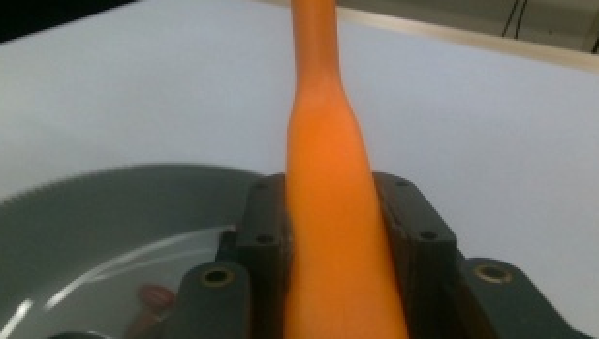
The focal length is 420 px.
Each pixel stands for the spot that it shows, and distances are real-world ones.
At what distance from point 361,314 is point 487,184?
16.9 centimetres

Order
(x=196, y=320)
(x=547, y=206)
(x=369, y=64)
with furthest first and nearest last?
(x=369, y=64), (x=547, y=206), (x=196, y=320)

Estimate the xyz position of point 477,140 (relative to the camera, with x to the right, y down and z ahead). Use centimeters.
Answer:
(10.5, -1.7, 25.1)

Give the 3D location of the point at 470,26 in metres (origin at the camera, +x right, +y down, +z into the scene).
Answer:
(0.540, -0.454, 1.356)

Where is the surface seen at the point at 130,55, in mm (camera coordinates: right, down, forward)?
(-146, -99, 365)

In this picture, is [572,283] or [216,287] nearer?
[216,287]

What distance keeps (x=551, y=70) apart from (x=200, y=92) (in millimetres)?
266

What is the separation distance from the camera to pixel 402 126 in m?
0.264

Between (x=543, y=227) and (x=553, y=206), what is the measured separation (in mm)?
18

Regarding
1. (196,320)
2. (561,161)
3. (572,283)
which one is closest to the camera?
(196,320)

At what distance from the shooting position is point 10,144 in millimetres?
255

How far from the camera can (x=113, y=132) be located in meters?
0.265

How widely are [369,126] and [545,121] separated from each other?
0.367 ft

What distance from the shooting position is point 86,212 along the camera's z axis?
174 millimetres

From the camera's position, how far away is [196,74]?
0.332m

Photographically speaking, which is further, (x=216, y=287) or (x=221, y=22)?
(x=221, y=22)

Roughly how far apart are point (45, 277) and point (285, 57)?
25.3 centimetres

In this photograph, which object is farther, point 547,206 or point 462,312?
point 547,206

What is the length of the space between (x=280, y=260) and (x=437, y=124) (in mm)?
214

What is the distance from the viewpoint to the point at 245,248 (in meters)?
0.076

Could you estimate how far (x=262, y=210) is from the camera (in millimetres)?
91

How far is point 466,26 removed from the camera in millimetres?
1360

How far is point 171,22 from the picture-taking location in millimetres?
435
